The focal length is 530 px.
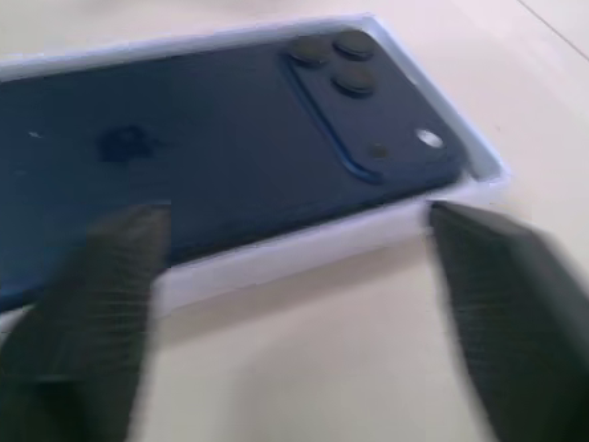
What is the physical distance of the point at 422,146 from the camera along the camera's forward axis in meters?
0.174

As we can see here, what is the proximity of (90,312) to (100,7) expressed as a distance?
19.3cm

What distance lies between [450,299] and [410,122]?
0.323 feet

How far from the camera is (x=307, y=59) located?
18.5 centimetres

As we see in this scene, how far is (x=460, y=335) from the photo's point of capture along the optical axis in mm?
90

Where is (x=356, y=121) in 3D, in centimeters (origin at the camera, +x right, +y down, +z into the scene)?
(2.0, -3.3, 17.4)

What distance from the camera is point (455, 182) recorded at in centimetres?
17.7

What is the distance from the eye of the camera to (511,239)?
78 mm

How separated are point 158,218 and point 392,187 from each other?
0.086 metres

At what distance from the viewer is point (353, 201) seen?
0.153 m

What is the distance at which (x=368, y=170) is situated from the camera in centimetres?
16.0

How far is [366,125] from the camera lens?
0.174 m

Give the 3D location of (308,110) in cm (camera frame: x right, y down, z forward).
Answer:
(0.5, -3.7, 17.5)

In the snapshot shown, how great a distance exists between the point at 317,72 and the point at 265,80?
2.0 centimetres

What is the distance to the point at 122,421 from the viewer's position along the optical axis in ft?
0.239

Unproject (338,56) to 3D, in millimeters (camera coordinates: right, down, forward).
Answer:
(17, -62, 194)
